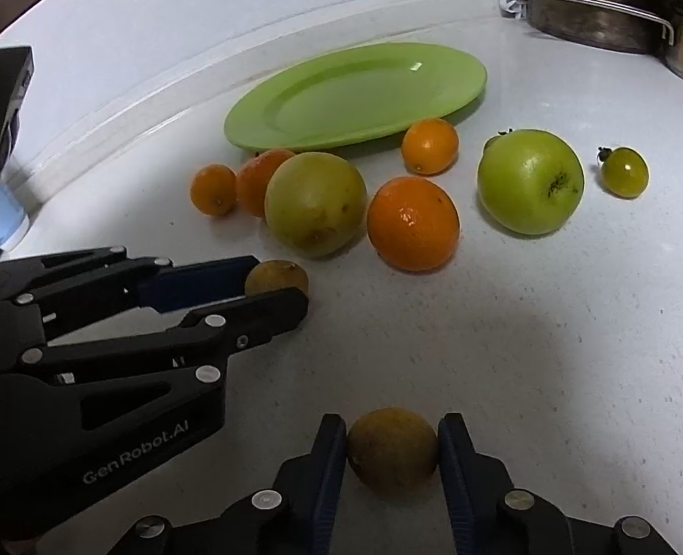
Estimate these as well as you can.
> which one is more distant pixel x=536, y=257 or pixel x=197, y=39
That's pixel x=197, y=39.
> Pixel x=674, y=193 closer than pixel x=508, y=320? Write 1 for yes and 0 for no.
0
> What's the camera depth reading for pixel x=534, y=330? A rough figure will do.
It's about 0.14 meters away.
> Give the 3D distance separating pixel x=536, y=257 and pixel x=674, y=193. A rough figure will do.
My estimate is 0.12 meters.
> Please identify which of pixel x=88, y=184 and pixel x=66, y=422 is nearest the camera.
Pixel x=66, y=422 is closer to the camera.
